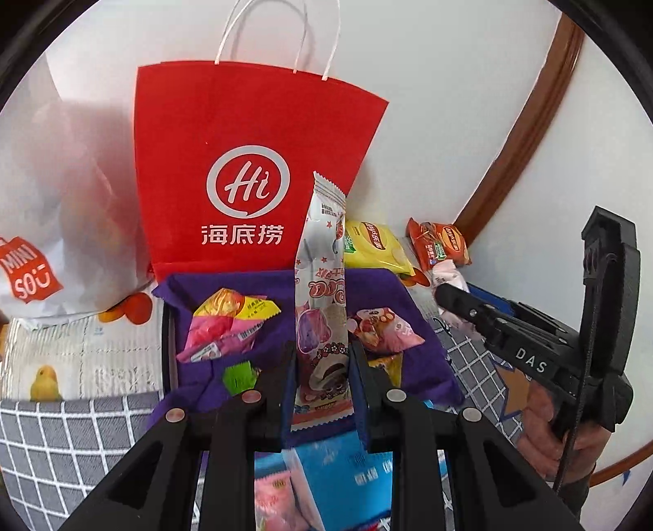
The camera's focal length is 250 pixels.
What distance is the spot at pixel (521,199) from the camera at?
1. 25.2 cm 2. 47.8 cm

2.

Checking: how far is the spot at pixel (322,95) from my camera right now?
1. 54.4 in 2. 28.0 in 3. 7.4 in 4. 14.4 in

3.

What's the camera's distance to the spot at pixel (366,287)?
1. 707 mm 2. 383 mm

2.

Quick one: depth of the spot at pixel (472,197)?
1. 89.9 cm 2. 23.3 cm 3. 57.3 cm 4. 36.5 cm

3.

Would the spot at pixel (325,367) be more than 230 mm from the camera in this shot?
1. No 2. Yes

1.

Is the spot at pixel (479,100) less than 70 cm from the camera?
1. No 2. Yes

2.

